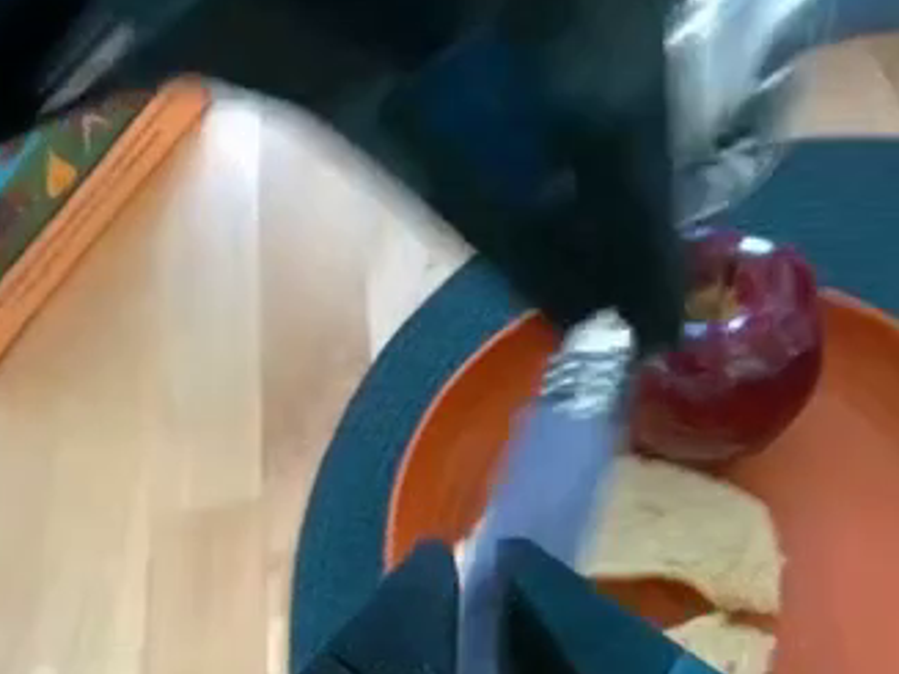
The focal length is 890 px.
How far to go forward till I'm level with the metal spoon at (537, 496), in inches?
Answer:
The metal spoon at (537, 496): 0.4 in.
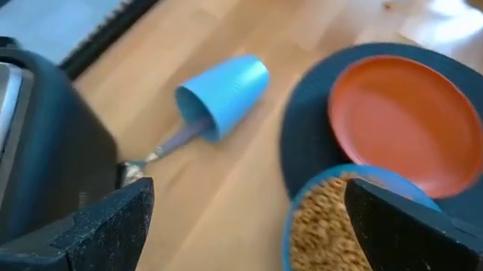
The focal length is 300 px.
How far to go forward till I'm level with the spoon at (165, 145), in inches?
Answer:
The spoon at (165, 145): 9.8 in.
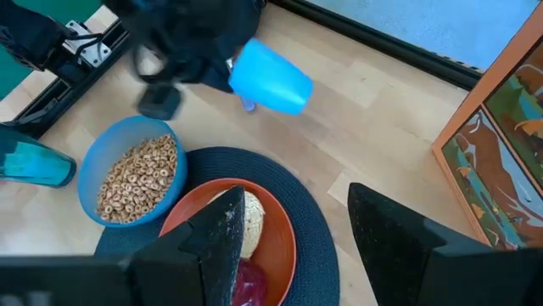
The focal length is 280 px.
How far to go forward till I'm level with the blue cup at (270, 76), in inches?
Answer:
The blue cup at (270, 76): 10.7 in.
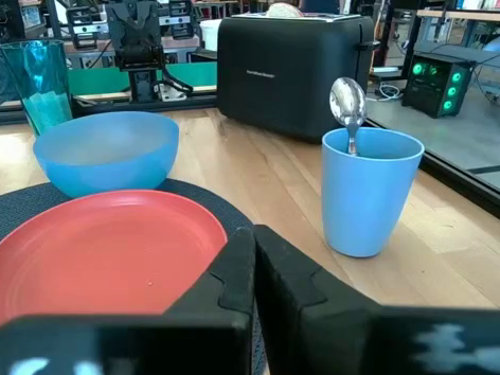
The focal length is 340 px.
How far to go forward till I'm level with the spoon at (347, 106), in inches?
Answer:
The spoon at (347, 106): 9.1 in.
